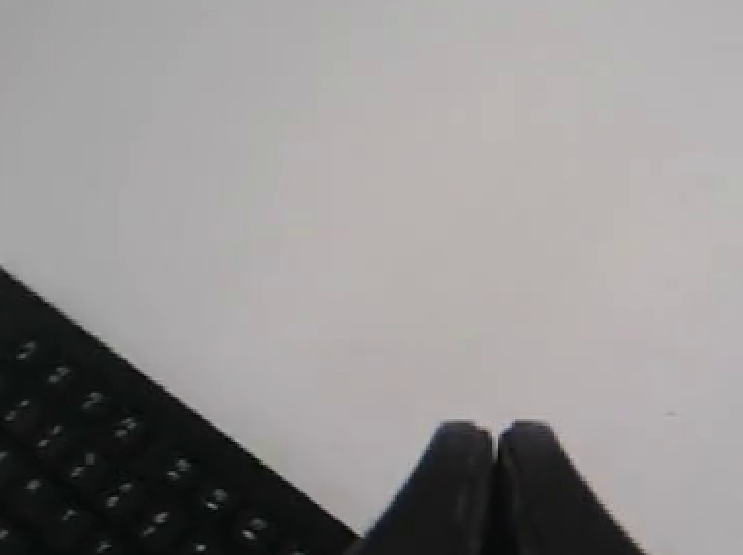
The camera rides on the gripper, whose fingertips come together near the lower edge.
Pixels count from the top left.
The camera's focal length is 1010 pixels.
To line up with the keyboard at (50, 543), the gripper must shift left.
